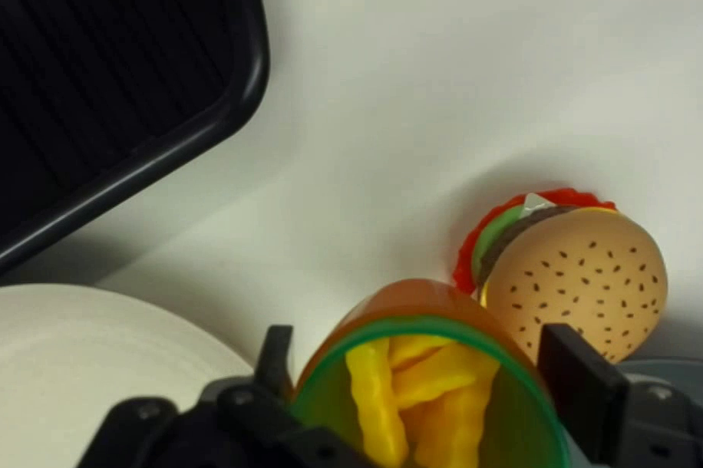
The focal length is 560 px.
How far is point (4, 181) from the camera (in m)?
0.270
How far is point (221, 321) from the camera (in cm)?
28.7
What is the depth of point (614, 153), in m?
0.250
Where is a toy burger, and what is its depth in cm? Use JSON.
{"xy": [579, 285], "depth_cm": 20.7}
